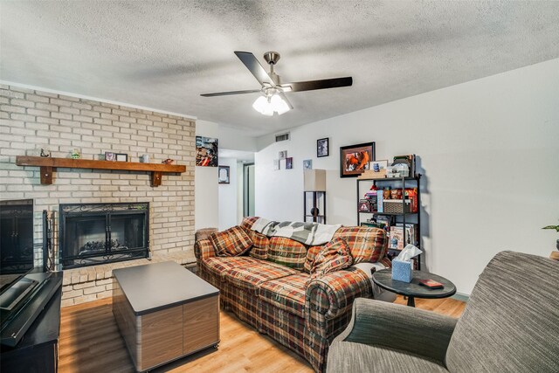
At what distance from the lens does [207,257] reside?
10.1ft

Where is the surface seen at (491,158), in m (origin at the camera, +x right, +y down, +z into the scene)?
(2.20, -0.29, 2.79)

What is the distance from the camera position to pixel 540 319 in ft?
2.94

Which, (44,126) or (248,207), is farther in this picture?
(248,207)

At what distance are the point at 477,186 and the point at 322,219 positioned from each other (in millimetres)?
2210

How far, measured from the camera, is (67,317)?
2660mm

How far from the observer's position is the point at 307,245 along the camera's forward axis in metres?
2.78

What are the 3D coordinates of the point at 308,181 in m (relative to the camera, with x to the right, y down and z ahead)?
(0.47, -0.08, 4.32)

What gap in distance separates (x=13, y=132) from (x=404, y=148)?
4.58 metres

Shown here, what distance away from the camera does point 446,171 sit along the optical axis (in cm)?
310

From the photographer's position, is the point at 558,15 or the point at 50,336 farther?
the point at 558,15

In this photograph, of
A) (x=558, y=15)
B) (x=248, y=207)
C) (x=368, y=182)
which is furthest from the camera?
(x=248, y=207)

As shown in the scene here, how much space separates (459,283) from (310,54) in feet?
9.55

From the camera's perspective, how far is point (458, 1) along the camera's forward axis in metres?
1.67

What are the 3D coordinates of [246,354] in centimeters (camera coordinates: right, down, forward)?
(-25, 127, 204)

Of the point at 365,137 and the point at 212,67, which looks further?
the point at 365,137

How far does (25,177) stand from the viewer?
9.91 ft

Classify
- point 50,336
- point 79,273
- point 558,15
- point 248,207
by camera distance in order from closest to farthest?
point 50,336 < point 558,15 < point 79,273 < point 248,207

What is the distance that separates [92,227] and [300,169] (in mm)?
3231

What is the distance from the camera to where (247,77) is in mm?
2762

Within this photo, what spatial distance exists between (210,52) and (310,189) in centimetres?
256

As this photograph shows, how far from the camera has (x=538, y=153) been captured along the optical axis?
2523 mm

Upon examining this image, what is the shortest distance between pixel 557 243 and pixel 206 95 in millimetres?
3111
